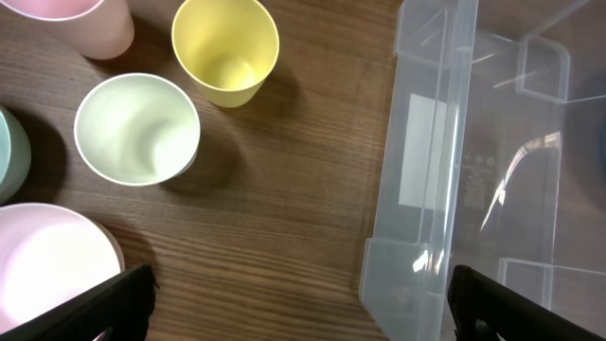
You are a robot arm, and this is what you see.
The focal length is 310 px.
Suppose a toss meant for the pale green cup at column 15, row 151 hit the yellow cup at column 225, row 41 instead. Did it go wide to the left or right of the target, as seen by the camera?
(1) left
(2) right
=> (2)
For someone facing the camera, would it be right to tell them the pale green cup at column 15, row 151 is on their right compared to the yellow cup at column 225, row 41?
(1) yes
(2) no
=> (1)
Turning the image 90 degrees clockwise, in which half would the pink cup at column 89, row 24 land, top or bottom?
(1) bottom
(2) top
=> (2)
